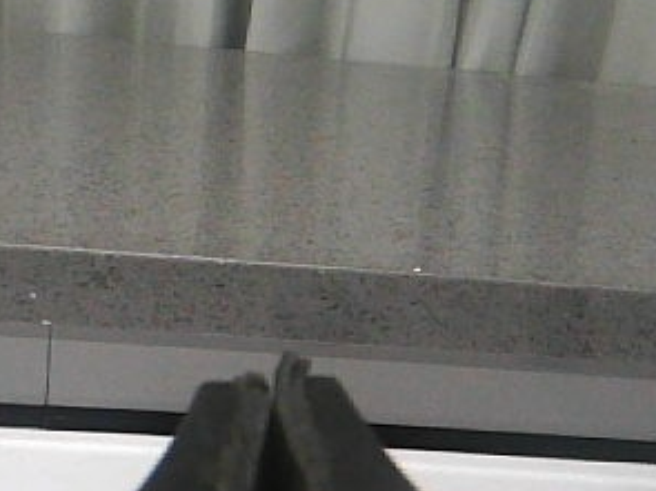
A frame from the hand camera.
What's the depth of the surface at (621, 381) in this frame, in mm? Roughly 560 mm.
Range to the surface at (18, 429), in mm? Roughly 532 mm.
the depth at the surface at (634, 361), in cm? Roughly 54.8 cm.
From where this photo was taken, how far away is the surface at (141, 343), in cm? Roughly 53.4 cm.
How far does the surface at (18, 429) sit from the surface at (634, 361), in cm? Roughly 30.3 cm.
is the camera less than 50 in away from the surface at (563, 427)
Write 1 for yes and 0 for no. 1
